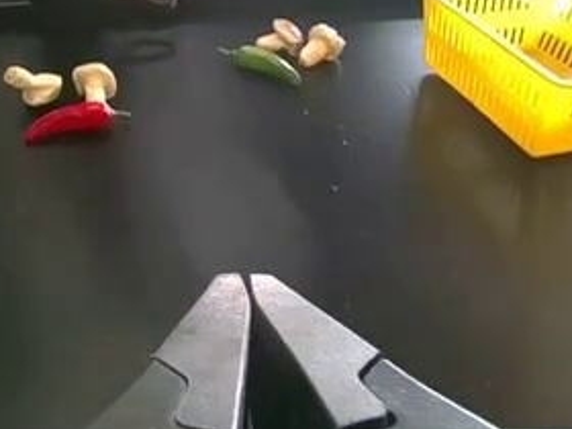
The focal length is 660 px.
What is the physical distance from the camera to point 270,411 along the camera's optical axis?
0.280ft

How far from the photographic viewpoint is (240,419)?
63 millimetres

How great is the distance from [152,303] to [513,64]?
25.1 cm

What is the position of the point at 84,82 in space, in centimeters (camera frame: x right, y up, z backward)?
(-13.1, 8.6, -41.4)

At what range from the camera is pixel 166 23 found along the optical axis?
545mm

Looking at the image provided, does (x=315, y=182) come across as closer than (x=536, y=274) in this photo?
No

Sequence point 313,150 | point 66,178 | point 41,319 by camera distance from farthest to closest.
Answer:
point 313,150
point 66,178
point 41,319

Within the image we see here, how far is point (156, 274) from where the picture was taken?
310 mm

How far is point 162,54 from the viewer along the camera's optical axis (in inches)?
19.58

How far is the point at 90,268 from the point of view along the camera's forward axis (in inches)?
12.13

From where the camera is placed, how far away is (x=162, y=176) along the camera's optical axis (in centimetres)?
37.0

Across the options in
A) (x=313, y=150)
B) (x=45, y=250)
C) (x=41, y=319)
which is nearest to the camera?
(x=41, y=319)

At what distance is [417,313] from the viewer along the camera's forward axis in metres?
0.305

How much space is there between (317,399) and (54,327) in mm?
237

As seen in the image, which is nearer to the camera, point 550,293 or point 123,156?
point 550,293

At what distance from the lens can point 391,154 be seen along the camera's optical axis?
40.5cm

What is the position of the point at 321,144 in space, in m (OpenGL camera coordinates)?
(0.020, 0.043, -0.408)

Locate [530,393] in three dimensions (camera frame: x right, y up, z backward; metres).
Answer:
(0.094, -0.070, -0.277)

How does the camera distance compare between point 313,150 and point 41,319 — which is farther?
point 313,150

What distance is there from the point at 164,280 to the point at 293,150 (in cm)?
13.3

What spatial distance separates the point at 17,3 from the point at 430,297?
41.0cm

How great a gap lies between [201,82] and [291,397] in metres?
0.406
